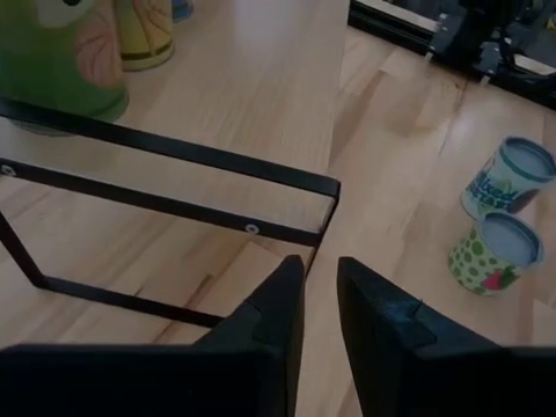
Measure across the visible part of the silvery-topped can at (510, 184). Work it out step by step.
Real size: about 5.9 cm
Opposite edges: (488, 162), (528, 202)
Size in the image = sqrt((528 - 488)^2 + (202 - 162)^2) = 57 px
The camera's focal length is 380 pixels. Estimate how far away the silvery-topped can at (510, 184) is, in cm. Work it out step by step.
Distance from the camera = focal length * real size / size in the image = 380 * 5.9 / 57 = 39.3 cm
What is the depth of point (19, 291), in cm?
29.6
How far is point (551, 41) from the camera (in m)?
3.228
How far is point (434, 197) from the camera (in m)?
0.452
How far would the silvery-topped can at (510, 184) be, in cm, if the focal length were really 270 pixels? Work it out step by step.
Distance from the camera = focal length * real size / size in the image = 270 * 5.9 / 57 = 27.9 cm
